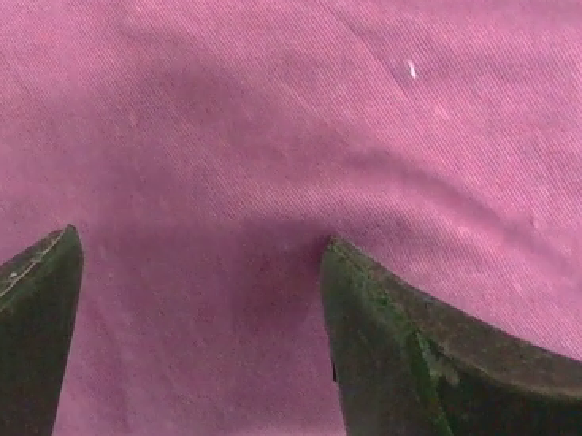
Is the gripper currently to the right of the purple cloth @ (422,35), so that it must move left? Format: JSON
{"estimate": false}
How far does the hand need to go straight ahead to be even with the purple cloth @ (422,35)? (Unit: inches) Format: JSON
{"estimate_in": 1.4}
